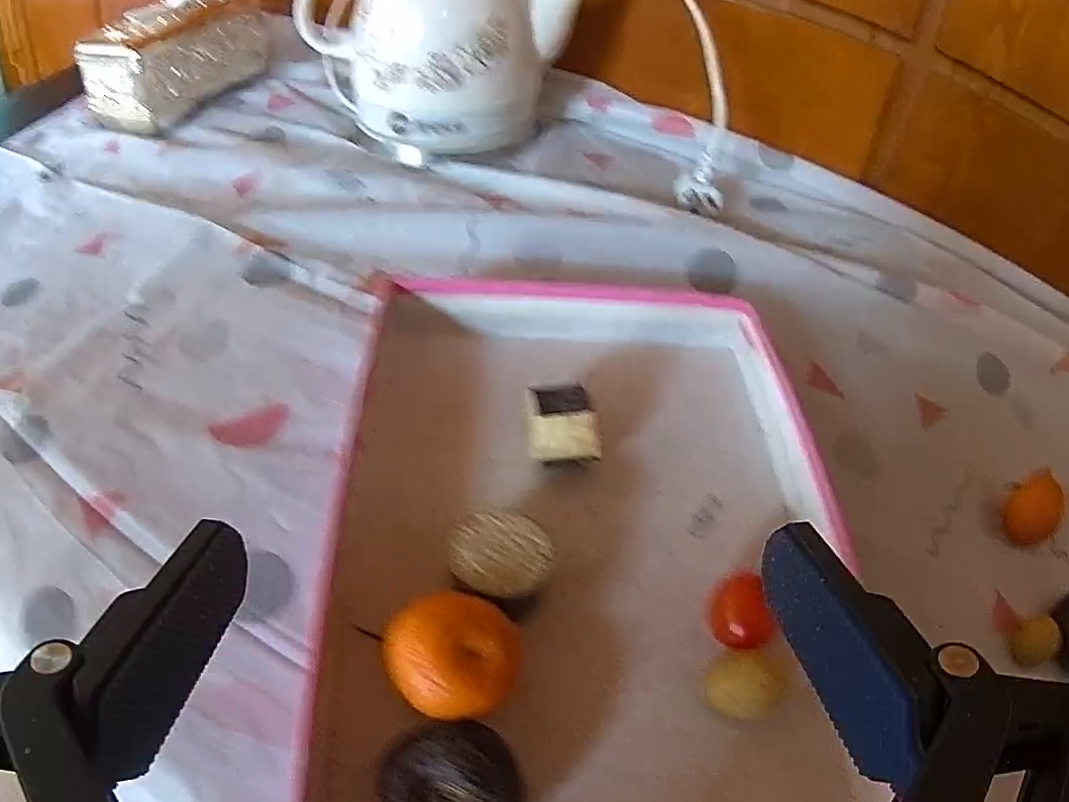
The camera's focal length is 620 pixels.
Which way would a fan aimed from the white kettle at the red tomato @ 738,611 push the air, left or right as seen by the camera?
right
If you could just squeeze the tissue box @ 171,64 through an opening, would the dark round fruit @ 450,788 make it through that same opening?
yes
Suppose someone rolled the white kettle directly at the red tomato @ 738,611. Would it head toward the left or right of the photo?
right
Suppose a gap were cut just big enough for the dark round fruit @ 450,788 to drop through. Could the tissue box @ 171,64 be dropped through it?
no
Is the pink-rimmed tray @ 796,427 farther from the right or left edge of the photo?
left
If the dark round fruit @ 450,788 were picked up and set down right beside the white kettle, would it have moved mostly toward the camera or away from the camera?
away from the camera
